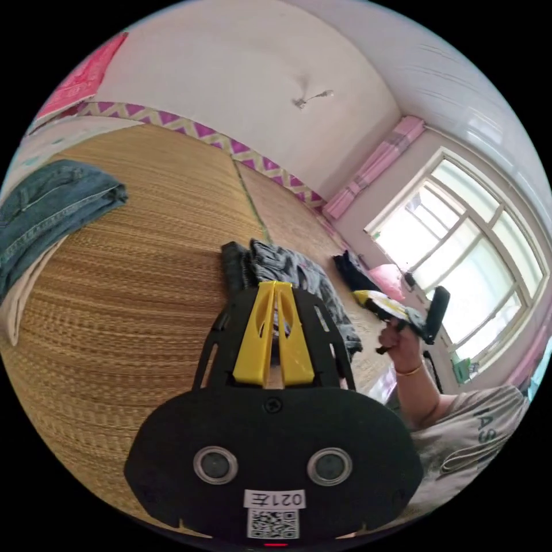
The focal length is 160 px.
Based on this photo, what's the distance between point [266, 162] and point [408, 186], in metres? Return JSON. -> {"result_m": 2.057}
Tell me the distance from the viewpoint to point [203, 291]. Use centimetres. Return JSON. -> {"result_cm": 30.3}
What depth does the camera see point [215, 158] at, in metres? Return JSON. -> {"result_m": 1.056}
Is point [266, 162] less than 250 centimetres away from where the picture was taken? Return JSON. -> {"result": true}
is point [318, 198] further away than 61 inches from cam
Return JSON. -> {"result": true}
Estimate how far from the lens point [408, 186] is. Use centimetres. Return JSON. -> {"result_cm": 163.9}
